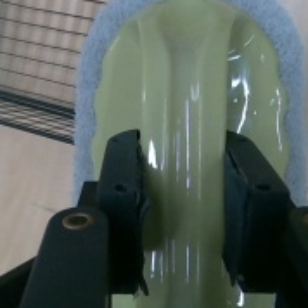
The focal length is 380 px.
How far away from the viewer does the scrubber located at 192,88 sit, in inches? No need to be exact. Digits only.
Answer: 4
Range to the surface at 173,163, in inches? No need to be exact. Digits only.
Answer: 4
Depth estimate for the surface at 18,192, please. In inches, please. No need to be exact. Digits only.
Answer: 12
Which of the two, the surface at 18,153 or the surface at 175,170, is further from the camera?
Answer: surface at 18,153
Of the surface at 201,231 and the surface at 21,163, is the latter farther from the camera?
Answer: Yes
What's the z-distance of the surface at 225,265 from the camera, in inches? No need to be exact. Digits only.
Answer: 4
